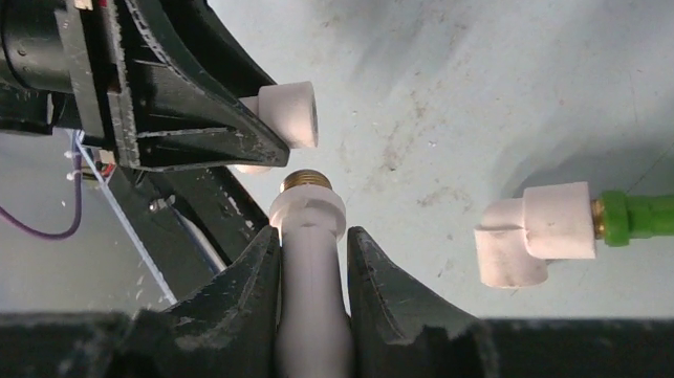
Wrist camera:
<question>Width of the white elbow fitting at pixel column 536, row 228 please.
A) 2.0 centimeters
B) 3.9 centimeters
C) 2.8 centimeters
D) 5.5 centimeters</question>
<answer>D</answer>
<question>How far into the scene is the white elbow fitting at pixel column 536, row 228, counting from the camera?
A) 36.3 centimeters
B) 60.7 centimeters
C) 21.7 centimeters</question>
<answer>C</answer>
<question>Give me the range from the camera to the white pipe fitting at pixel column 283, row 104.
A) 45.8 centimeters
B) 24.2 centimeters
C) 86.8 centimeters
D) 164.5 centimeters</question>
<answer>B</answer>
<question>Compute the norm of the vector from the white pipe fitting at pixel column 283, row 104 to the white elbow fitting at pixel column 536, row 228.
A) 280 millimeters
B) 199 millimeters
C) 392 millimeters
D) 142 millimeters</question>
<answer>D</answer>
